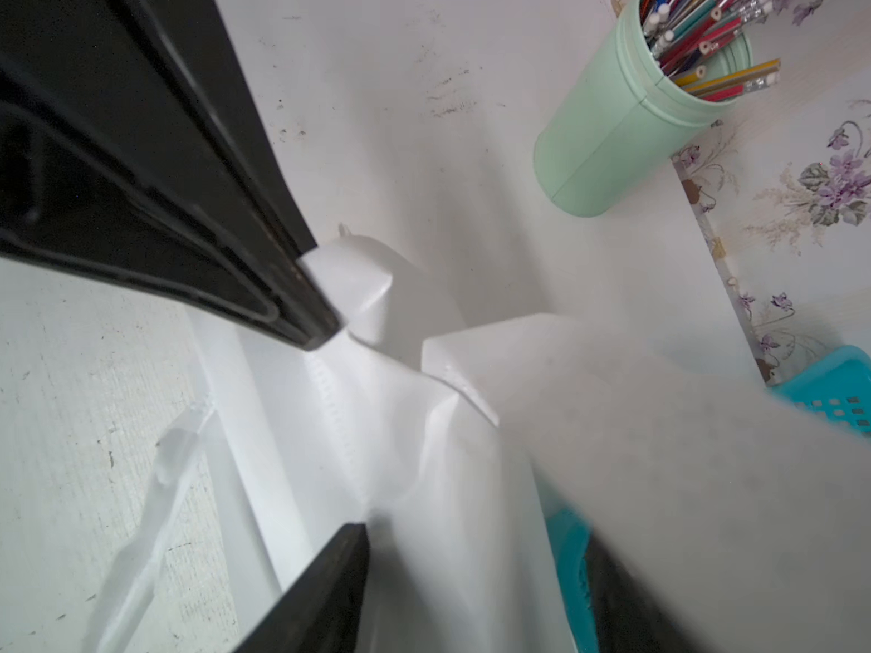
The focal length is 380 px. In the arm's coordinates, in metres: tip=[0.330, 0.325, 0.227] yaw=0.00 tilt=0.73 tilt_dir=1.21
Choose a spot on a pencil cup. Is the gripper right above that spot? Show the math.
Pencil cup: at (626, 117)
Spot straight below the gripper: (391, 458)
Gap right in the picture ≈ 0.149 m
Gap up in the picture ≈ 0.236 m
Picture right, in the arm's axes = (cos(yaw), sin(yaw)) = (cos(0.00), sin(0.00)) = (1.000, 0.000)
Picture up, in the arm's axes = (-sin(yaw), cos(yaw)) = (0.000, 1.000)
Move = gap right · picture right + gap up · picture up = 0.149 · (1.000, 0.000) + 0.236 · (0.000, 1.000) = (0.149, 0.236) m
Target = tip + move = (0.330, 0.325) + (0.149, 0.236) = (0.479, 0.561) m
Length of the move = √(0.149² + 0.236²) = 0.279 m
Lined up (within 0.02 m)? 0.279 ≥ 0.02, so no
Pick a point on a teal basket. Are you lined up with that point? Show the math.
Teal basket: at (838, 388)
Spot straight below the gripper: (391, 458)
Gap right in the picture ≈ 0.403 m
Gap up in the picture ≈ 0.058 m
Picture right, in the arm's axes = (cos(yaw), sin(yaw)) = (cos(0.00), sin(0.00)) = (1.000, 0.000)
Picture up, in the arm's axes = (-sin(yaw), cos(yaw)) = (0.000, 1.000)
Move = gap right · picture right + gap up · picture up = 0.403 · (1.000, 0.000) + 0.058 · (0.000, 1.000) = (0.403, 0.058) m
Target = tip + move = (0.330, 0.325) + (0.403, 0.058) = (0.733, 0.383) m
Length of the move = √(0.403² + 0.058²) = 0.407 m
Lined up (within 0.02 m)? 0.407 ≥ 0.02, so no
